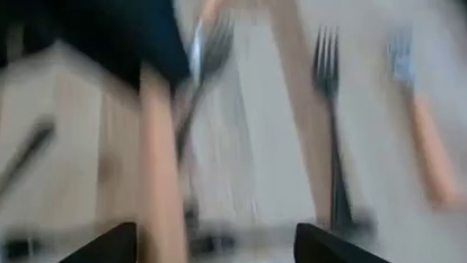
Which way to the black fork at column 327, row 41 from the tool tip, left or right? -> right
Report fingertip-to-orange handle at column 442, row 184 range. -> ~276 millimeters
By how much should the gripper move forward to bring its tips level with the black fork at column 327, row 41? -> ~310 millimeters
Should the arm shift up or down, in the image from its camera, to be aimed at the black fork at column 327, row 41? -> up
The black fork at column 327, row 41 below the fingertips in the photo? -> no
